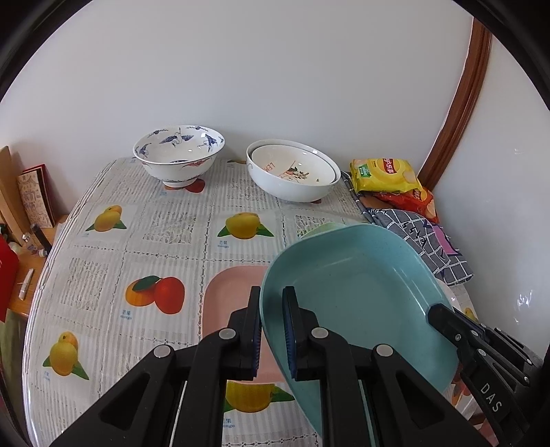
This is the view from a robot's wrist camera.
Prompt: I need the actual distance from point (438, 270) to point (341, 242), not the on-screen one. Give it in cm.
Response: 34.6

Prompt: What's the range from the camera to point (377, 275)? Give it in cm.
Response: 15.7

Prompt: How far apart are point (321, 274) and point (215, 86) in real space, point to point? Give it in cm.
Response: 44.6

